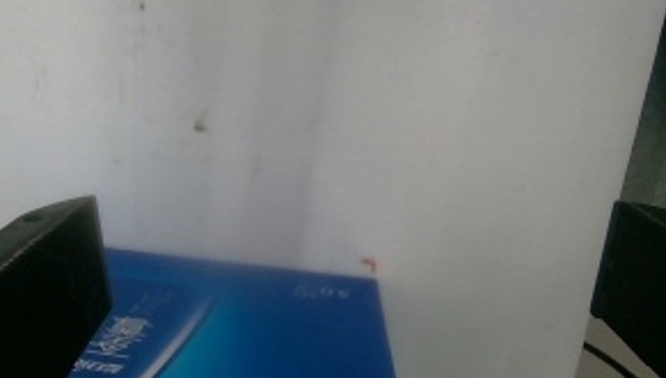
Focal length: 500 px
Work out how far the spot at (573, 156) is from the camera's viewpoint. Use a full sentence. Judging by eye, the spot at (573, 156) is 0.305 meters from the camera.
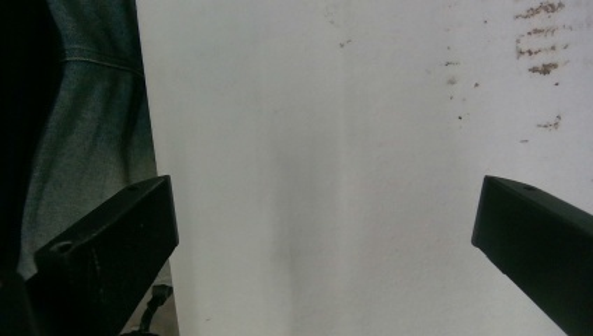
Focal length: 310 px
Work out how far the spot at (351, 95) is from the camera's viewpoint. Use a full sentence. Judging by eye, the spot at (351, 95) is 0.181 meters from the camera.
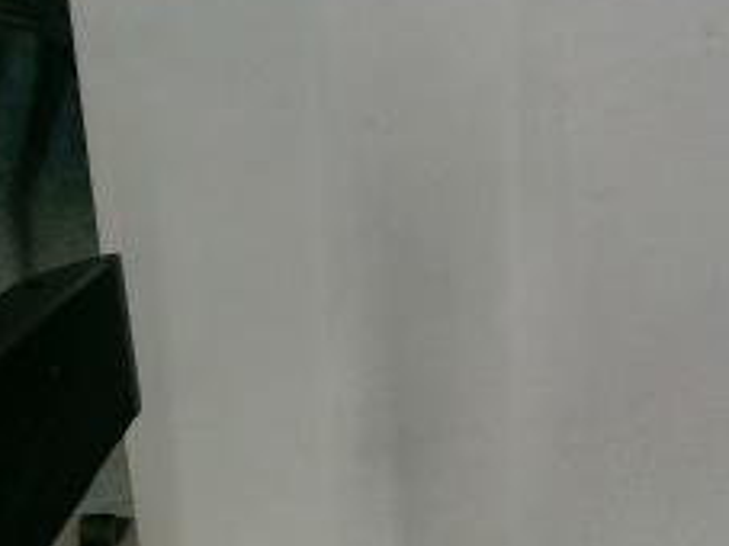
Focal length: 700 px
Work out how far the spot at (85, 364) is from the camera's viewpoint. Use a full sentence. Judging by eye, the spot at (85, 364) is 0.085 meters from the camera.
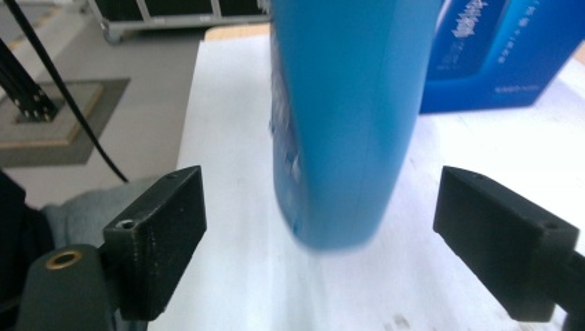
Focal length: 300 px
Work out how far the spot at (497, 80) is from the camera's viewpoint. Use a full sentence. Judging by eye, the spot at (497, 80) is 0.298 meters from the camera.
